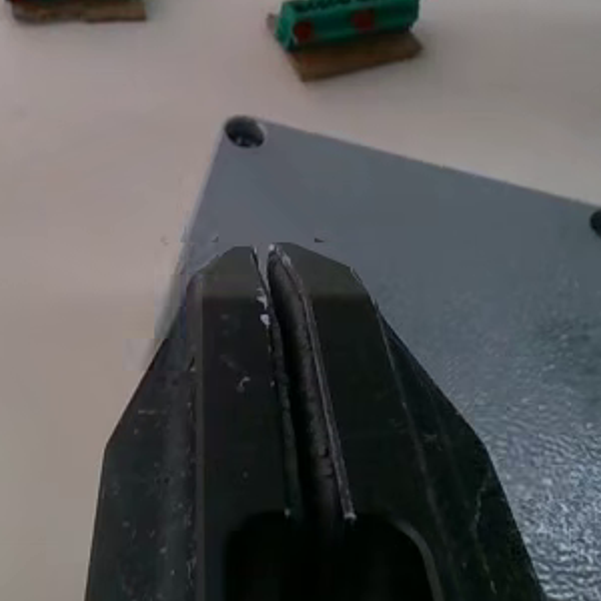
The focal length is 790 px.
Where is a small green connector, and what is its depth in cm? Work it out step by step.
Pixel: (327, 19)
Edge pixels: (274, 30), (419, 0)
Size in pixels = sqrt((419 - 274)^2 + (30 - 0)^2) = 148 px
True size ≈ 4.1 cm
Distance = focal length * true size / size in pixels = 790 * 4.1 / 148 = 21.9 cm
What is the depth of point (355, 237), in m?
0.12
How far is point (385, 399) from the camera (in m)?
0.07
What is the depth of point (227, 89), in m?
0.21
